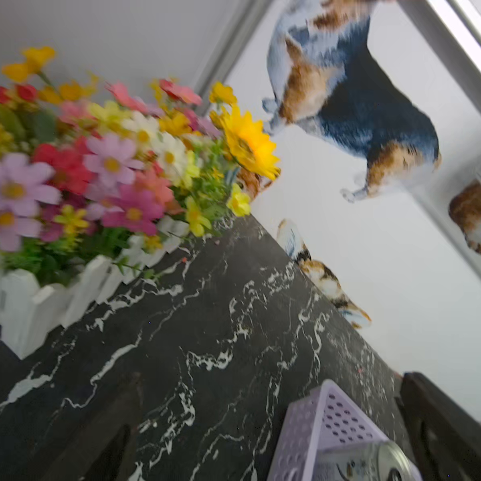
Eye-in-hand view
Is the claw currently positioned left of the can at pixel (376,461)?
1) No
2) Yes
=> 2
For moving the can at pixel (376,461) to the white flower box at pixel (28,308), state the direction in the image: up or down.
1) up
2) down
=> 1
Considering only the image, should the white flower box at pixel (28,308) be slid left or right to align with the gripper?
1) right
2) left
=> 1
